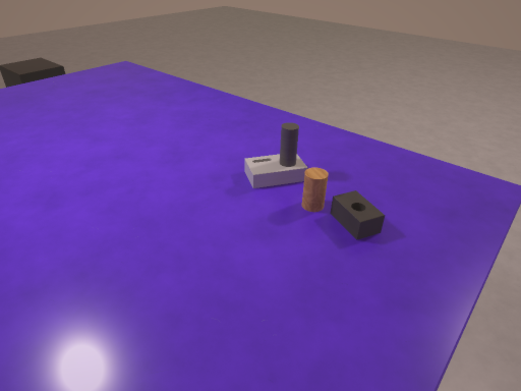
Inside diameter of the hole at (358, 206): 1.9 centimetres
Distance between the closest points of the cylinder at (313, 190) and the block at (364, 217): 1.3 centimetres
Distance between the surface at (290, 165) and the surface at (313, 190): 8.8 centimetres
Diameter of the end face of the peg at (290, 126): 2.6 centimetres
